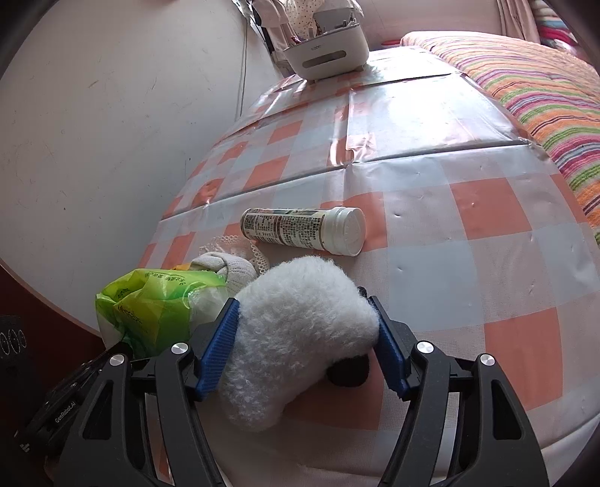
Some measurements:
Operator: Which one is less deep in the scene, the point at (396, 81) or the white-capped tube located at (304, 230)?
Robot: the white-capped tube located at (304, 230)
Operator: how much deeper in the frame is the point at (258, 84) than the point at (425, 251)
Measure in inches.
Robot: about 31.9 in
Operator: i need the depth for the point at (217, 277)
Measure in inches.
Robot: about 5.9 in
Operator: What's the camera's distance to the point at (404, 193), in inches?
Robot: about 6.5 in
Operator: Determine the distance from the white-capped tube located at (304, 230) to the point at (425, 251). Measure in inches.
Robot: about 3.2 in
